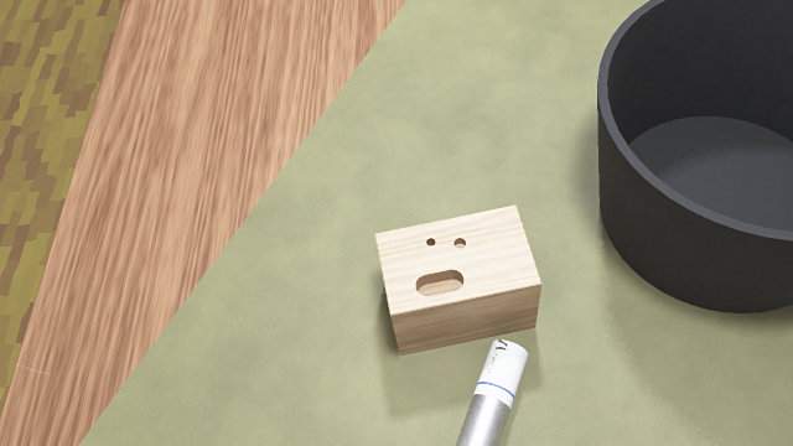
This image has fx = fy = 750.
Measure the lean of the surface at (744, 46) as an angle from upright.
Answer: 8°
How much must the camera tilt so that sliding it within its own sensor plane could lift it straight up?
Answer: 58°
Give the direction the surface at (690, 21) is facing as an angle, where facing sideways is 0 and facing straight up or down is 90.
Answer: 8°
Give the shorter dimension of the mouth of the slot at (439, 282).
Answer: 0.4 inches
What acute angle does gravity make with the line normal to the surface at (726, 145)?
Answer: 0°
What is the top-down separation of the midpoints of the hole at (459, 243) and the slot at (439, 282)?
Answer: 0.9 inches
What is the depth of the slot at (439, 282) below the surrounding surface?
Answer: 0.4 inches
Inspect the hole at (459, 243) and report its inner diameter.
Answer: 0.2 inches
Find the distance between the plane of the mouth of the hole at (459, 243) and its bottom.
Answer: 0.2 inches
